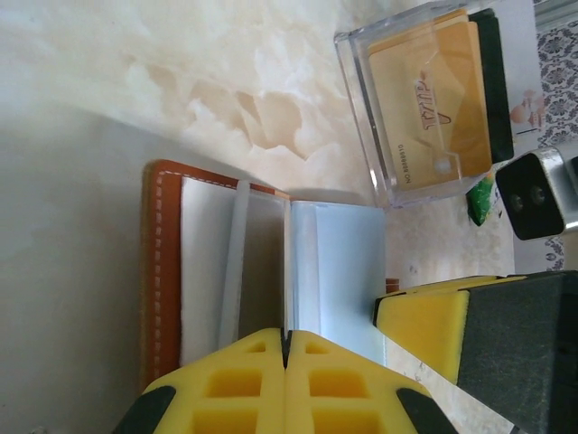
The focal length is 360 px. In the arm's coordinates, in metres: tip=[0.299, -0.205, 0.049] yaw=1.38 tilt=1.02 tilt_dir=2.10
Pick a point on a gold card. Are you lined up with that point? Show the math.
Gold card: at (426, 71)
Spot straight below the gripper: (225, 338)
Gap right in the image ≈ 0.120 m
Gap up in the image ≈ 0.133 m
Image right, in the arm's axes = (cos(yaw), sin(yaw)) = (cos(1.38), sin(1.38)) = (0.190, 0.982)
Image up, in the arm's axes = (-sin(yaw), cos(yaw)) = (-0.982, 0.190)
Move = gap right × image right + gap up × image up = 0.120 × (0.190, 0.982) + 0.133 × (-0.982, 0.190) = (-0.108, 0.143) m
New position = tip + move = (0.299, -0.205) + (-0.108, 0.143) = (0.191, -0.062) m
Distance to move = √((-0.108)² + 0.143²) = 0.179 m
Lined up (within 0.02 m)? 0.179 ≥ 0.02, so no
